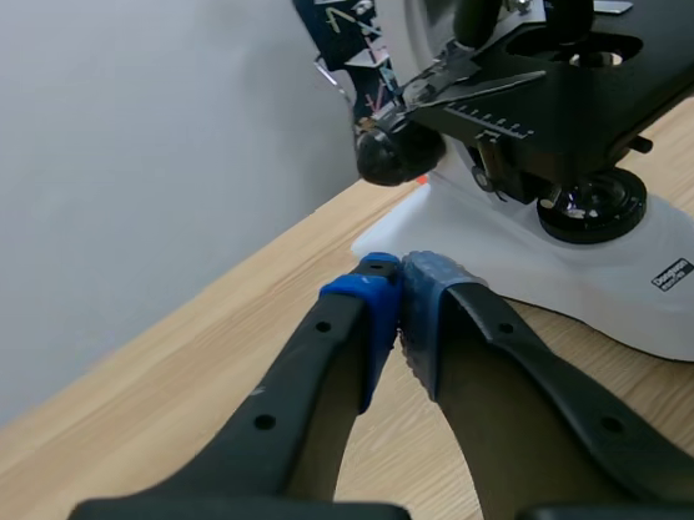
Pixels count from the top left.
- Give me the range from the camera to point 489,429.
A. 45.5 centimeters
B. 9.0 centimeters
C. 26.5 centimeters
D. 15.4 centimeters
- B
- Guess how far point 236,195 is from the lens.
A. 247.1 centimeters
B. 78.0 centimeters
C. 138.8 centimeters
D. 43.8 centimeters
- C
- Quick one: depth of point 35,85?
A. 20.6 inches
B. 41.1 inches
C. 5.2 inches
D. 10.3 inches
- B
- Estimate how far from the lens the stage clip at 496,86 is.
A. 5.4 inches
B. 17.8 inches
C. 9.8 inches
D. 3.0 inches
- C
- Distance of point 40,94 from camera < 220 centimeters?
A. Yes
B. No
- A
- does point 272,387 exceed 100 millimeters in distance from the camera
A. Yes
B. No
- B
